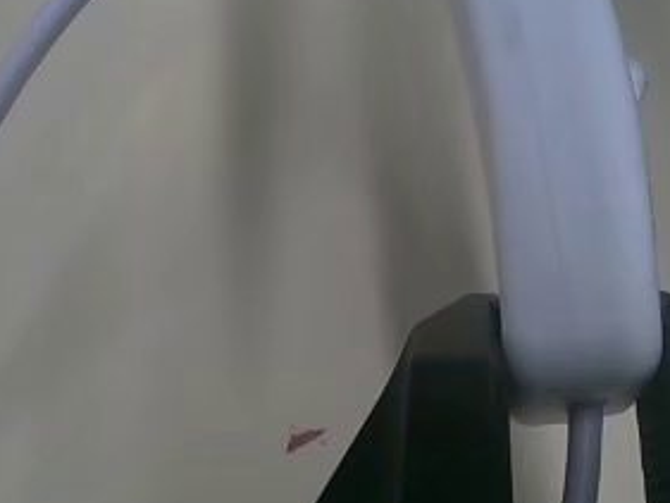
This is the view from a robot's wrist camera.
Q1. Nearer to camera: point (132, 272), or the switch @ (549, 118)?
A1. the switch @ (549, 118)

